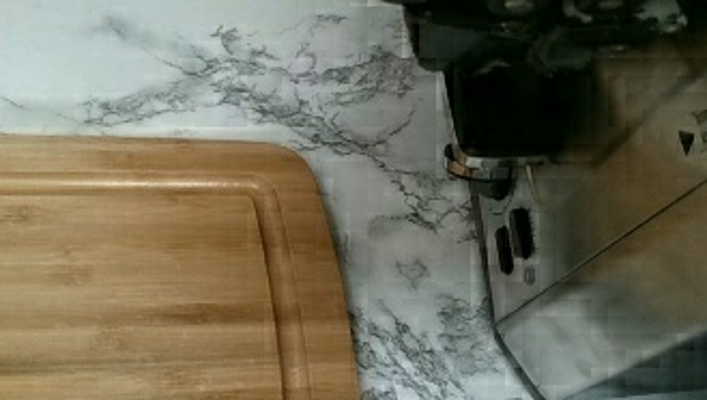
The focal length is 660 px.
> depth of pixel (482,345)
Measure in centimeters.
Roughly 25.6 cm from the viewpoint.
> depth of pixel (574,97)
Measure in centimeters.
Roughly 17.1 cm from the viewpoint.
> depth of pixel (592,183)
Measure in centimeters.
Roughly 16.7 cm from the viewpoint.
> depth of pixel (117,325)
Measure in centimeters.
Roughly 22.4 cm from the viewpoint.
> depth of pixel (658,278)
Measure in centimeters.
Roughly 15.0 cm from the viewpoint.
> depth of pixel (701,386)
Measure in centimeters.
Roughly 26.1 cm from the viewpoint.
